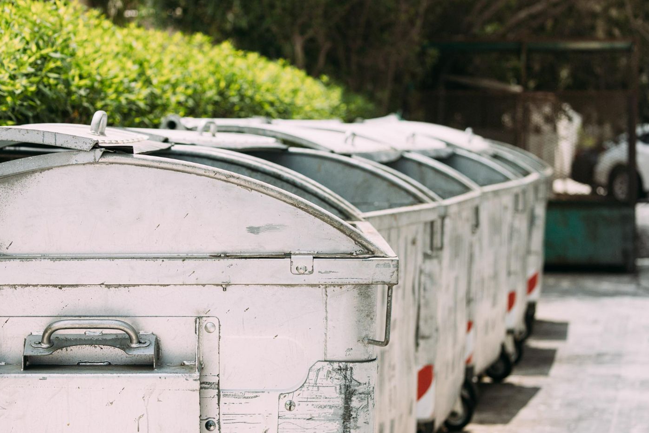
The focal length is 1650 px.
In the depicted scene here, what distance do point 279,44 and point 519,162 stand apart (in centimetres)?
770

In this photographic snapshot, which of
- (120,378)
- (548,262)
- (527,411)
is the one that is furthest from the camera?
(548,262)

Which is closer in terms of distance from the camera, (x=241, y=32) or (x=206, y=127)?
(x=206, y=127)

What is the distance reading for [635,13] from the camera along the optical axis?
90.6 ft

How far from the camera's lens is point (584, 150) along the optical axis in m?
21.2

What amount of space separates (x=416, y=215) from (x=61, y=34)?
2445 mm

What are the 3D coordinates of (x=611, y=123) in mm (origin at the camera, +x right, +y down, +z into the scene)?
(3673, -1191, 21077)

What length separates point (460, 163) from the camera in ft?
40.3

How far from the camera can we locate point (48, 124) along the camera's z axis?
17.8ft

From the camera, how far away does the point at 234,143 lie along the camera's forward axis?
7612 millimetres

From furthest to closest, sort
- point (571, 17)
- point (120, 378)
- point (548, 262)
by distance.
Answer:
1. point (571, 17)
2. point (548, 262)
3. point (120, 378)

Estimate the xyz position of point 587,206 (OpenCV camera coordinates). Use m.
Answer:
(3.27, -0.12, 20.45)

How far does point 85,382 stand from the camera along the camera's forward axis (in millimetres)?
4692

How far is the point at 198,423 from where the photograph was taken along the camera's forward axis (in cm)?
478

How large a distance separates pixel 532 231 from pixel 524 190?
148 cm

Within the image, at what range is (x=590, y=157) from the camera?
21039 mm

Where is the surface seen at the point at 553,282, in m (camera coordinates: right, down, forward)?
(2.74, 0.79, 19.70)

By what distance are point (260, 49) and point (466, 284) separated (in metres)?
13.4

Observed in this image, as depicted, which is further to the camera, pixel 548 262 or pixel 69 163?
pixel 548 262

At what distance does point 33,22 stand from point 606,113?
13702 millimetres

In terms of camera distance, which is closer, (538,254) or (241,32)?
(538,254)

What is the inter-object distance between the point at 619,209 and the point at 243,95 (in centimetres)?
859

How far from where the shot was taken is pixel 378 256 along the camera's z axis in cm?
495
